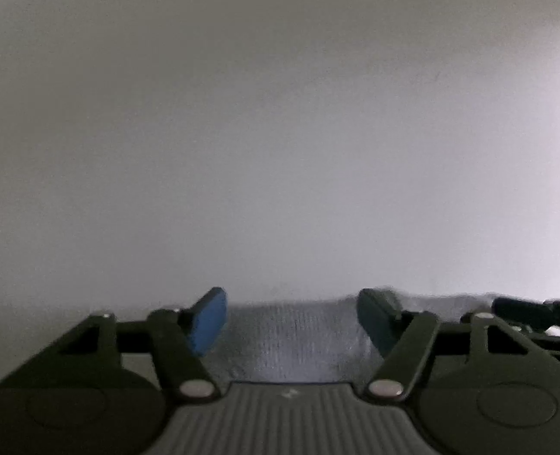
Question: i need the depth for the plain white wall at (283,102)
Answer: Close to 10.5 inches.

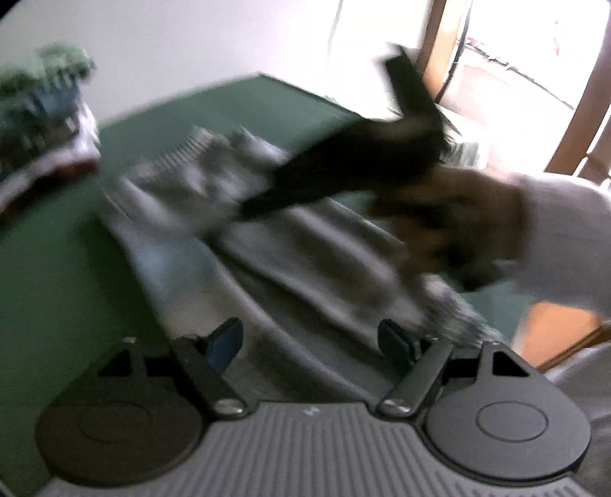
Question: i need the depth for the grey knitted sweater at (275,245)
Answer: Close to 10.7 inches.

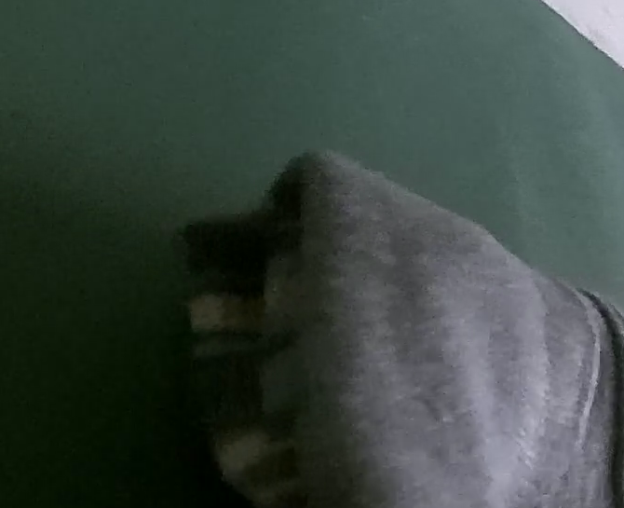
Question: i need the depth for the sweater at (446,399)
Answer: Close to 4.7 inches.

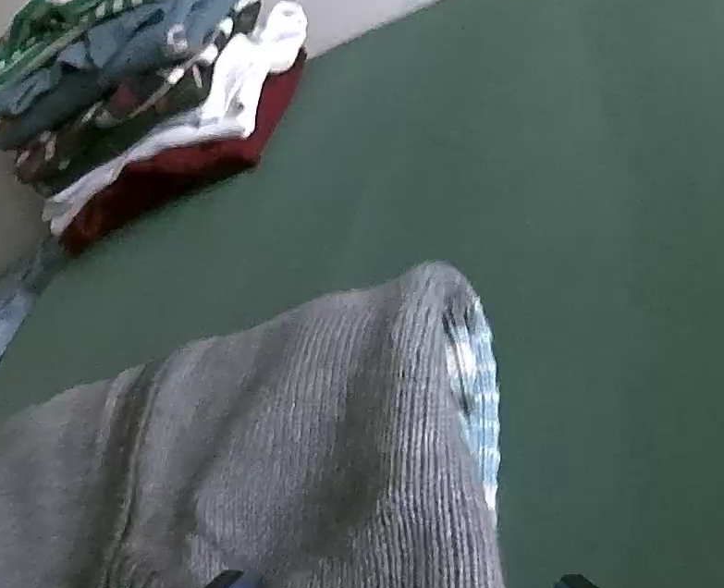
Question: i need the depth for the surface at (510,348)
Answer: Close to 9.2 inches.

